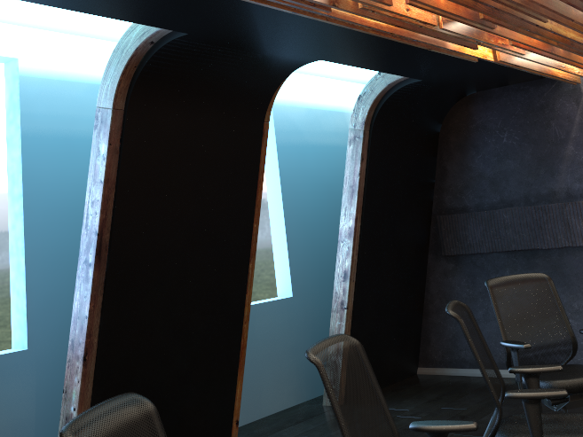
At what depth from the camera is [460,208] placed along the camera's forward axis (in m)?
9.13

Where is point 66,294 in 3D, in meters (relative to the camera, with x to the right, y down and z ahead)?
(-1.77, 0.60, 6.29)

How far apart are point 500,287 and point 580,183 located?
9.05 feet

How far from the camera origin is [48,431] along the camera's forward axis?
6092 millimetres

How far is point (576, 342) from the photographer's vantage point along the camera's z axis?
6.14m

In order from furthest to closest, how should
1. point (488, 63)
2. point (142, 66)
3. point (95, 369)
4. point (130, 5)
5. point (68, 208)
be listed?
point (488, 63) → point (68, 208) → point (95, 369) → point (142, 66) → point (130, 5)

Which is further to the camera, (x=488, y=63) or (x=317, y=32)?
(x=488, y=63)

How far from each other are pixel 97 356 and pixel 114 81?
189 cm

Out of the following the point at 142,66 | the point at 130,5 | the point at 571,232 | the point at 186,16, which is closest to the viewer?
the point at 130,5

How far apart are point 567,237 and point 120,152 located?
201 inches

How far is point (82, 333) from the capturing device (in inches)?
216

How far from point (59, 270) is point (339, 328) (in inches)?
122

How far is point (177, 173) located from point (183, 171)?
0.18 ft

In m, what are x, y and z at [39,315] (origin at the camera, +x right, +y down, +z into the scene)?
(-1.92, 0.73, 6.08)

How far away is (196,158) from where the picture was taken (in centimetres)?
597

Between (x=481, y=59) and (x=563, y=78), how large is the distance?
1227 mm

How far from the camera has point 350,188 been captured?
803cm

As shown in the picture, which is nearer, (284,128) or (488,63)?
(488,63)

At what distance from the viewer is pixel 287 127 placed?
889 cm

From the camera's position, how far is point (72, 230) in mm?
6369

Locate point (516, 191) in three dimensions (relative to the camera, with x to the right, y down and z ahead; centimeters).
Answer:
(244, -31, 873)

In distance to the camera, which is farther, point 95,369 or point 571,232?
point 571,232

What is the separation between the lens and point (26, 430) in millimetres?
5943
